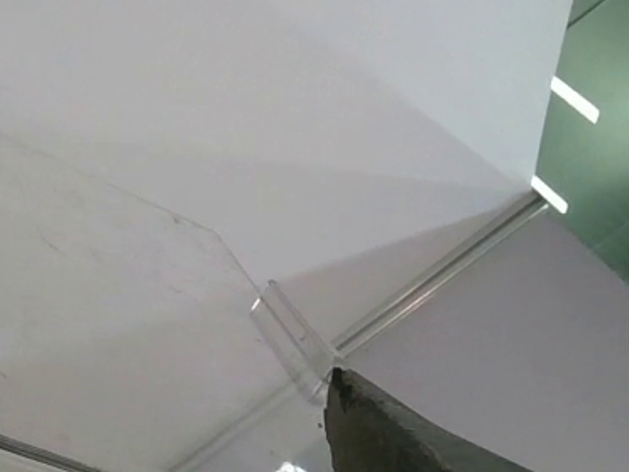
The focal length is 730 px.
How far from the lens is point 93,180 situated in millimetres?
543

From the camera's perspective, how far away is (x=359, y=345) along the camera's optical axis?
3.786 feet

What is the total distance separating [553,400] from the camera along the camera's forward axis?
1098 millimetres

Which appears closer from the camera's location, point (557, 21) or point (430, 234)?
point (557, 21)

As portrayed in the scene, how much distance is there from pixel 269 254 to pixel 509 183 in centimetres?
45.3

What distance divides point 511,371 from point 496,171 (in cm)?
29.8

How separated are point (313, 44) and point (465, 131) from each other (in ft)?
1.131

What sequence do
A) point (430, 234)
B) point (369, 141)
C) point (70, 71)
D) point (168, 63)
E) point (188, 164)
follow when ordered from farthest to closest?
1. point (430, 234)
2. point (369, 141)
3. point (188, 164)
4. point (168, 63)
5. point (70, 71)

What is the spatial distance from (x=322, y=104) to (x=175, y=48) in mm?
192

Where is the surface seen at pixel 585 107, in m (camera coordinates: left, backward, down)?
(-0.435, -1.334, -0.208)

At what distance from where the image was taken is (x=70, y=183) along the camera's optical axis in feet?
1.742

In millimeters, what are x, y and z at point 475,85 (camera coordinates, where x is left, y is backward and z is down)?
(-160, -813, -153)

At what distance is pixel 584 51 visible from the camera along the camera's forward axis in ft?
3.812

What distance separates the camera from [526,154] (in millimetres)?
1061

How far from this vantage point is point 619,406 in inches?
42.69

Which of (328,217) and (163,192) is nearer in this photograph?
(163,192)

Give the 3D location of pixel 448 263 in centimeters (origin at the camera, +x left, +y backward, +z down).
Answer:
(-19.8, -118.2, 4.4)

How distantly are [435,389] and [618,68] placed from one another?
0.593 meters

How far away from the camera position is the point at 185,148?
1.871 ft

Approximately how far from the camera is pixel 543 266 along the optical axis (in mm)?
1189

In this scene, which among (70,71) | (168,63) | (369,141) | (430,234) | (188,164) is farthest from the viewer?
(430,234)

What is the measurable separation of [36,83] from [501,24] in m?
0.483

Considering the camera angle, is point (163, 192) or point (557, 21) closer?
point (163, 192)
